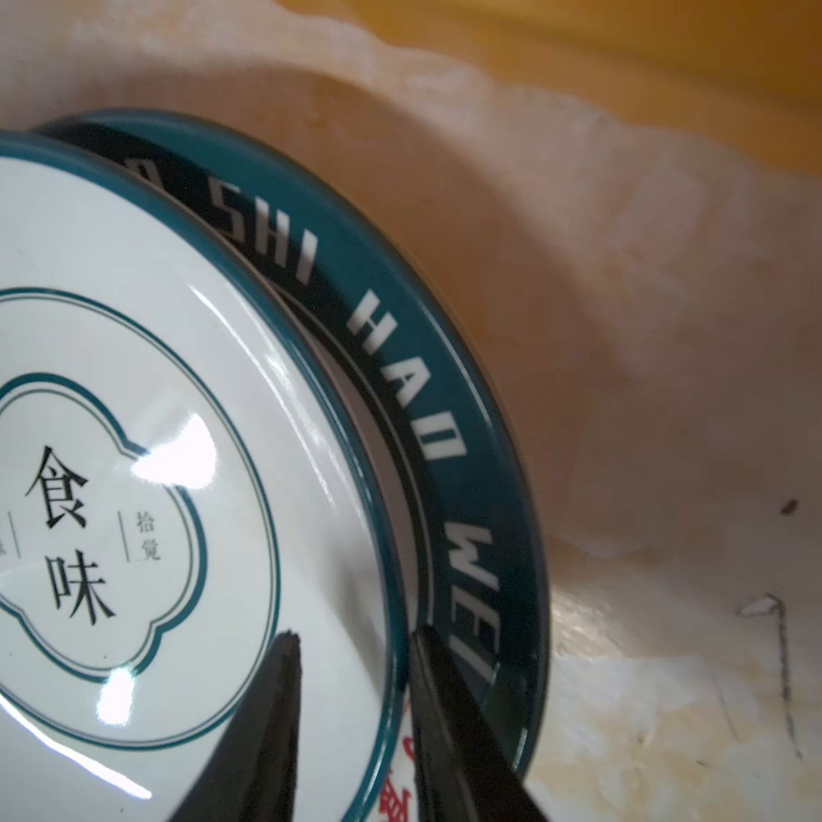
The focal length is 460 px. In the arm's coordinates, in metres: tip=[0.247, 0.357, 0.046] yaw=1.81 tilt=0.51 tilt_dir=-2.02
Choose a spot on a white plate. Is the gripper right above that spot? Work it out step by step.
White plate: pixel (21, 357)
Going straight down, the gripper lands at: (360, 630)
Gap right in the image ≈ -0.094 m
Gap up in the image ≈ 0.054 m
Image right, in the arm's axes = (cos(yaw), sin(yaw)) = (cos(1.81), sin(1.81)) = (-0.237, 0.972)
Image up, in the arm's axes = (-sin(yaw), cos(yaw)) = (-0.972, -0.237)
Move = gap right × image right + gap up × image up = -0.094 × (-0.237, 0.972) + 0.054 × (-0.972, -0.237) = (-0.030, -0.104) m
Target = tip + move = (0.247, 0.357) + (-0.030, -0.104) = (0.217, 0.253) m
Distance to move = √((-0.030)² + (-0.104)²) = 0.108 m
Lined up (within 0.02 m)? 0.108 ≥ 0.02, so no
